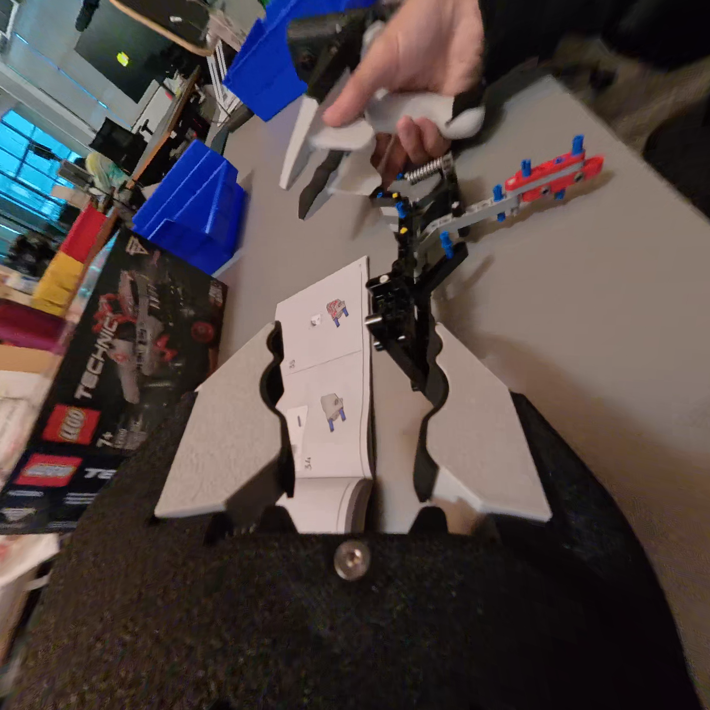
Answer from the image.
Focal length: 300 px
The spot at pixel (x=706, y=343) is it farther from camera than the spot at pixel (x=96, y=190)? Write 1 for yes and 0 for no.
0

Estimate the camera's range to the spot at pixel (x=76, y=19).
~446.8 centimeters

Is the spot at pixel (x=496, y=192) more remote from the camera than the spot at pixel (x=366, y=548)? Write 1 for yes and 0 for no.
1

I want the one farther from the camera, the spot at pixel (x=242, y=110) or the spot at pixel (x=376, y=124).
the spot at pixel (x=242, y=110)

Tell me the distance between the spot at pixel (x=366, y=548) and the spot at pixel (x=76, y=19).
~791.7 centimeters

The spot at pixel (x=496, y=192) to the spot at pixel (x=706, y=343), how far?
~12.5 centimeters

